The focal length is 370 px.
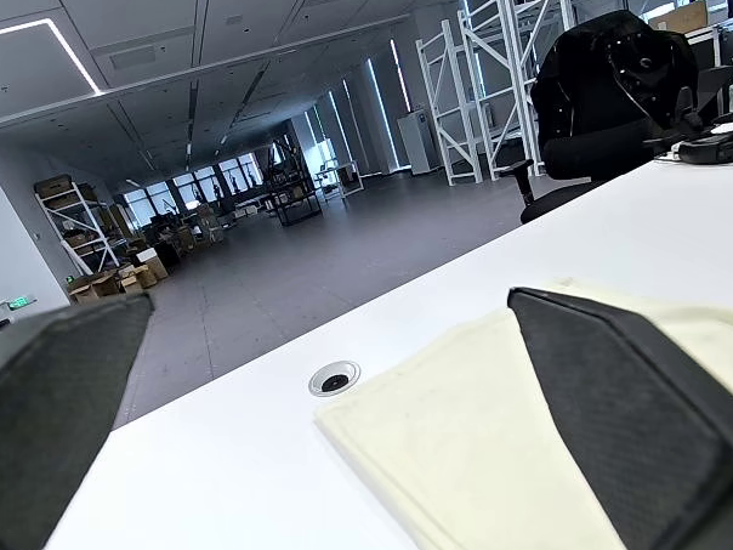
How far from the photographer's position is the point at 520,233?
683mm

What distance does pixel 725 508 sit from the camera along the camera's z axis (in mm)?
41

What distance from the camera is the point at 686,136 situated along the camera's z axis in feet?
2.605

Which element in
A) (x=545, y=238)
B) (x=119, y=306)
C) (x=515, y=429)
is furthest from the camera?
(x=545, y=238)

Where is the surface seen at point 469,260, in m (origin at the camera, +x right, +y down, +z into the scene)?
(0.173, -0.024, 0.626)

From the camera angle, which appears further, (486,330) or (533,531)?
(486,330)

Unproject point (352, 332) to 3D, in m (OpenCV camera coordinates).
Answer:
(-0.020, 0.079, 0.504)

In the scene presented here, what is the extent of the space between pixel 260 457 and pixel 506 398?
0.747 feet

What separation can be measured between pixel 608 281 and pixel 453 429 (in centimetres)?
27.4

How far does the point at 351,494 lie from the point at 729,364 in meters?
0.291

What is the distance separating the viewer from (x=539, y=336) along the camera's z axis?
0.085m

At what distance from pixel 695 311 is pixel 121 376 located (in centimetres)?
43.2

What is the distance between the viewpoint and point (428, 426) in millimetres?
306

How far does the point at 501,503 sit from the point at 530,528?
0.071 ft

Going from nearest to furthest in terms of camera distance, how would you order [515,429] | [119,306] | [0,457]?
1. [0,457]
2. [119,306]
3. [515,429]

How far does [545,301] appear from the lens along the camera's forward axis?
83 mm

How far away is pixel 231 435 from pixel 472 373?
25.5cm

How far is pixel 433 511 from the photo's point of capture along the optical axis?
236mm

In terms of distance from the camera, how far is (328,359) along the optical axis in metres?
0.457

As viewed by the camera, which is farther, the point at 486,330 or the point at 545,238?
the point at 545,238

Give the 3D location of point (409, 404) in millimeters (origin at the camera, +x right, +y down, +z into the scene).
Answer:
(40, 121, 337)

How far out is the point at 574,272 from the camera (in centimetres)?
47.4
